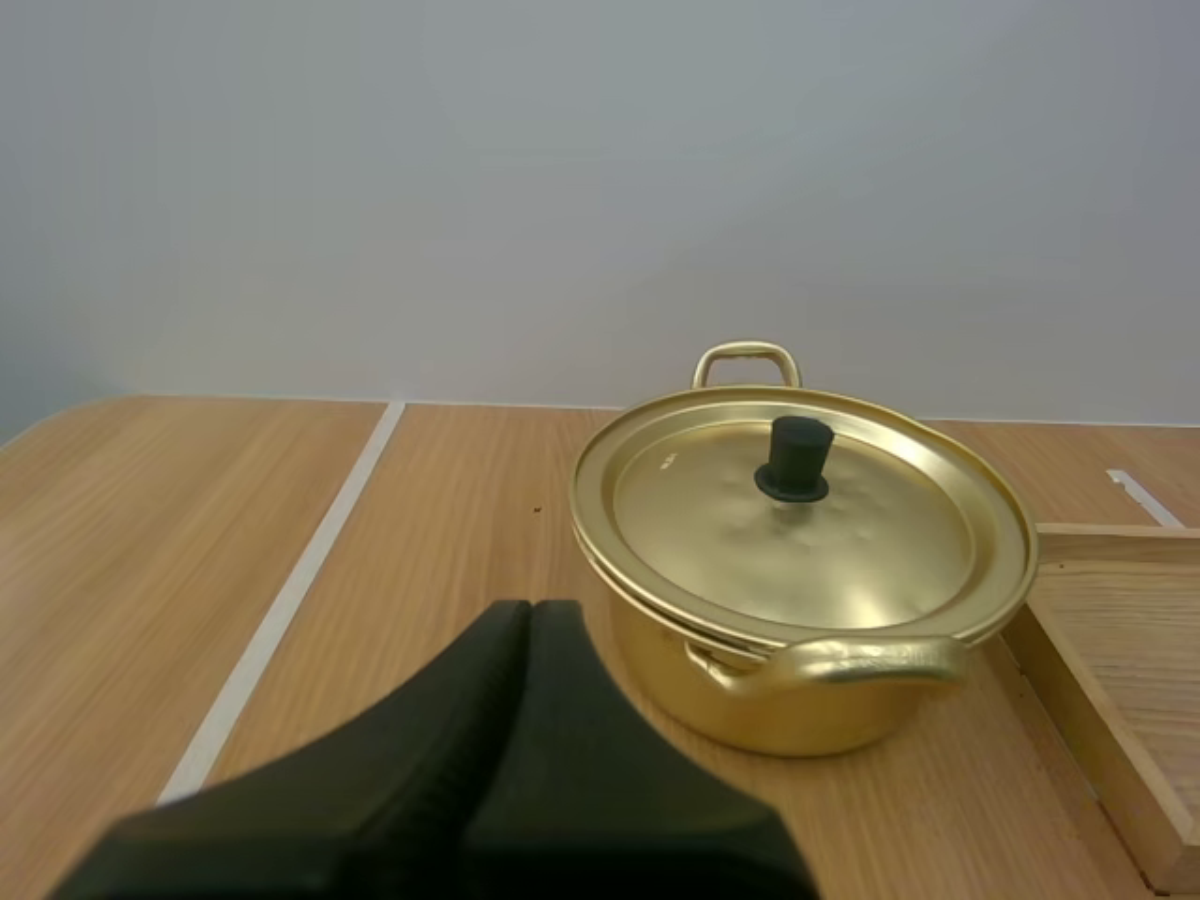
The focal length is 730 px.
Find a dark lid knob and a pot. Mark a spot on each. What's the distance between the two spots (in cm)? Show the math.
Dark lid knob: pixel (801, 441), depth ≈ 26.0 cm
Pot: pixel (807, 554), depth ≈ 24.5 cm
Difference in the image plane ≈ 3.8 cm
Depth difference = 26.0 - 24.5 = 1.5 cm
Straight-line distance = √(difference in the image plane² + depth difference²) = √(3.8² + 1.5²) = 4.1 cm
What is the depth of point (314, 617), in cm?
31.4
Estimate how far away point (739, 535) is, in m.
0.25
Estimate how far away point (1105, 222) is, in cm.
41.2
